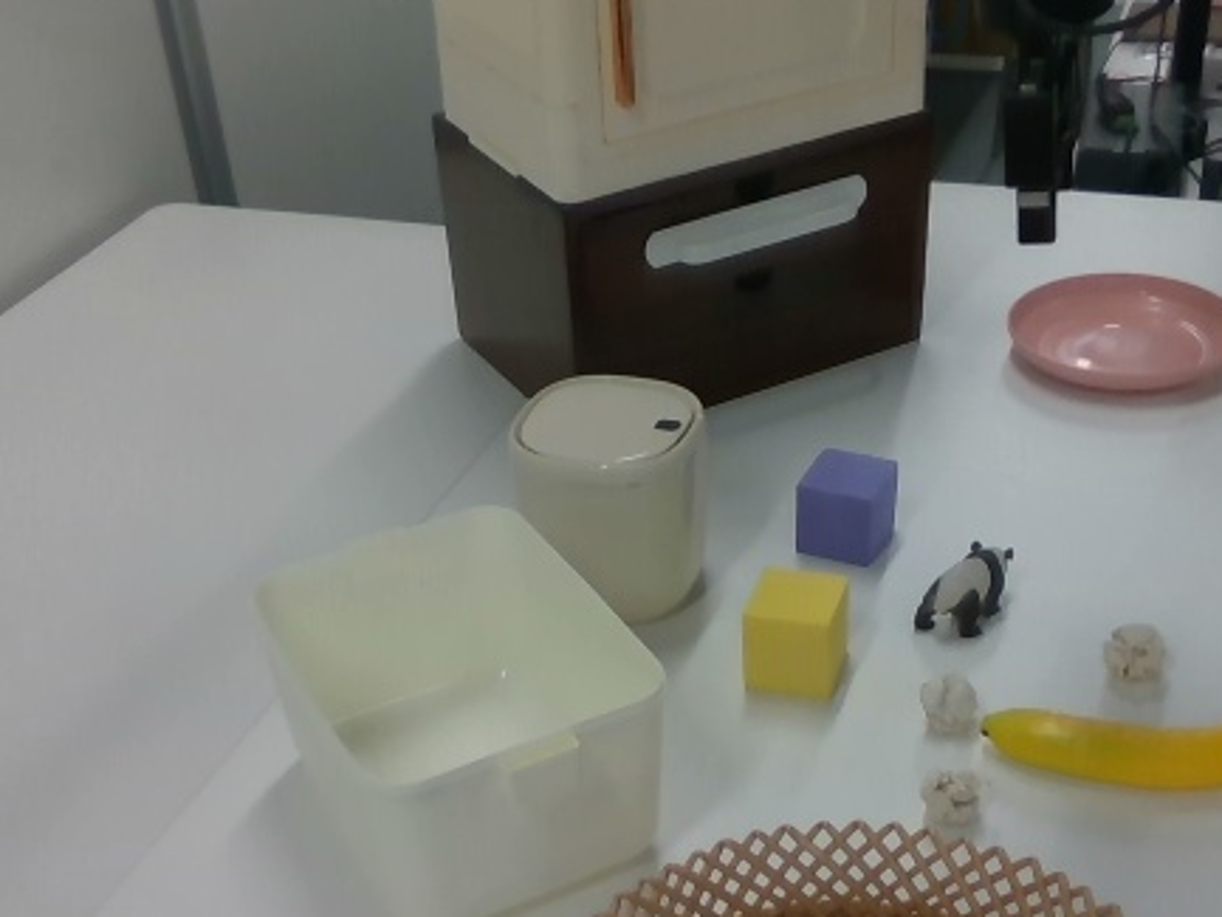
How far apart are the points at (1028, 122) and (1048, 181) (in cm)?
3.6
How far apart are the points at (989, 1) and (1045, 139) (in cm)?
8.2
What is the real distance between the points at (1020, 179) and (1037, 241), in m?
0.055
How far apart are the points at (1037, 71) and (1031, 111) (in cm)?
2.7
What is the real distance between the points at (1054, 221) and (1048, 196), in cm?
1.7
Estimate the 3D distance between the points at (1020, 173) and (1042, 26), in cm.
7.7
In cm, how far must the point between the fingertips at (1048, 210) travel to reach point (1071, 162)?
3.8
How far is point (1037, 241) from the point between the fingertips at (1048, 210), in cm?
4.2
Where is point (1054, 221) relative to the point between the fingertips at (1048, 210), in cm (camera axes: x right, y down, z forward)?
-0.7, 1.6, -4.1
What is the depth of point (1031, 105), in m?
0.925
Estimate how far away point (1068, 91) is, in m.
0.956
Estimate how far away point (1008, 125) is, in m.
0.936
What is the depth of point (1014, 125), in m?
0.935
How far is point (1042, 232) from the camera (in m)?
0.989
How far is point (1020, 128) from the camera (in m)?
0.936
